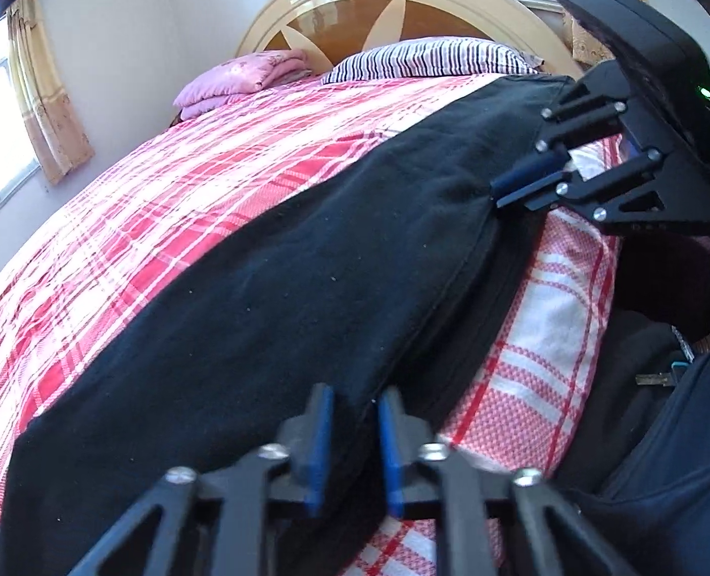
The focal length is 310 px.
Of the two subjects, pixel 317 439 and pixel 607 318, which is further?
pixel 607 318

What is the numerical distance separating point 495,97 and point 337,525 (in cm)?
38.4

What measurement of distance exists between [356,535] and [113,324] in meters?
0.213

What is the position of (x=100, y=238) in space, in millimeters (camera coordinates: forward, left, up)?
(315, 347, 78)

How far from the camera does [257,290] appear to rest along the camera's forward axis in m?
0.156

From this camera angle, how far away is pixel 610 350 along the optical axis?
14.6 cm

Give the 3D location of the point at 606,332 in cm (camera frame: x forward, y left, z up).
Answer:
(15.7, -17.0, -2.6)

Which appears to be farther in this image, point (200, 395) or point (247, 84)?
point (247, 84)

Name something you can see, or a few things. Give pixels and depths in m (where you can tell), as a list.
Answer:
- folded pink blanket [242, 78]: 0.936 m
- striped pillow [428, 57]: 0.637 m
- wooden headboard [389, 15]

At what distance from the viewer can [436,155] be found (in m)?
0.213

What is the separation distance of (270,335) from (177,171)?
16.64 inches

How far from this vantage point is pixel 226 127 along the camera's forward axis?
59.7cm

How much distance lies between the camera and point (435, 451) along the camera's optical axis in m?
0.073

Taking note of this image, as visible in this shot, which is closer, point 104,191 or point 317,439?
point 317,439

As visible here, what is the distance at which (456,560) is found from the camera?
0.037 m

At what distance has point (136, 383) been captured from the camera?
120 millimetres

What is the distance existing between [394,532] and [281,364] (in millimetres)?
84

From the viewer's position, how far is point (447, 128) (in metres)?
0.237
